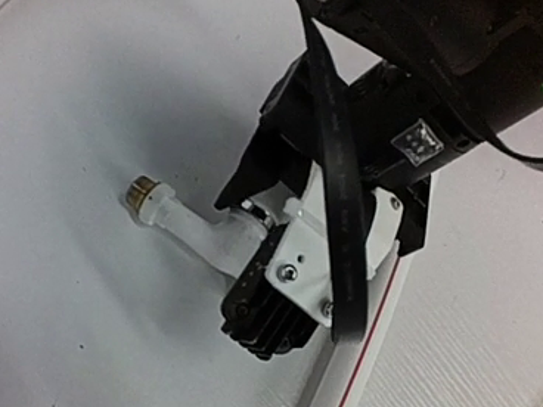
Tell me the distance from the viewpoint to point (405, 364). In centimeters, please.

30.4 centimeters or so.

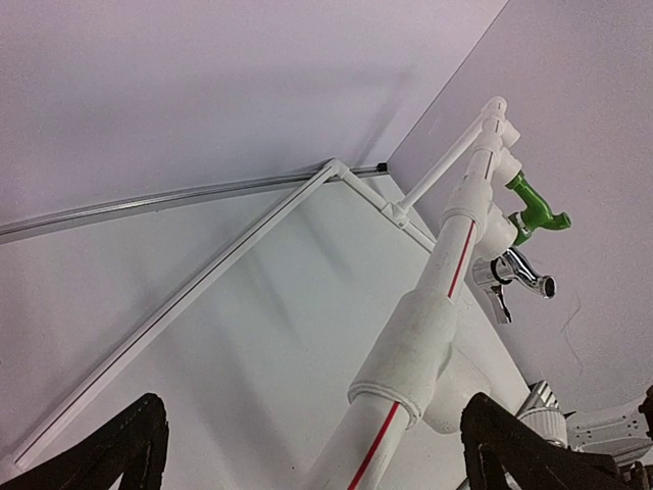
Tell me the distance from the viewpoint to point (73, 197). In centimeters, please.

48.8 centimeters or so.

